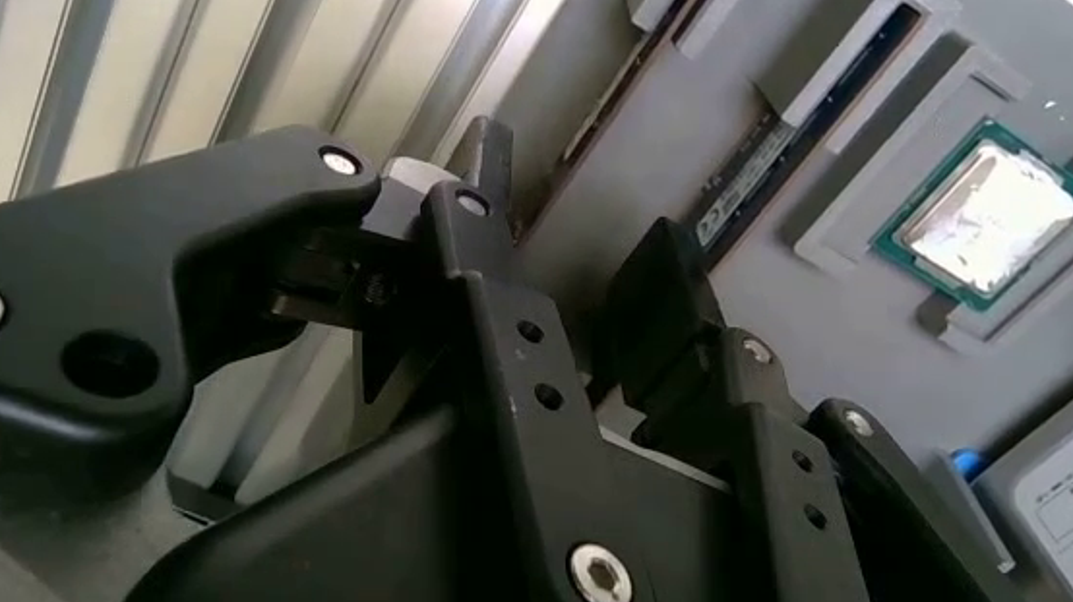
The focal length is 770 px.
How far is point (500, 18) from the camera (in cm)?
17.2
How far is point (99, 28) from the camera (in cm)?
17.6
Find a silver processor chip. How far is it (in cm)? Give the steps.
Location: (994, 213)
Edges: (941, 272), (1042, 165)
Apparent size = √((1042 − 941)² + (272 − 165)²) = 147 px
Actual size ≈ 3.2 cm
Depth = focal length × actual size / apparent size = 770 × 3.2 / 147 = 16.8 cm
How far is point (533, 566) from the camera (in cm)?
6.0
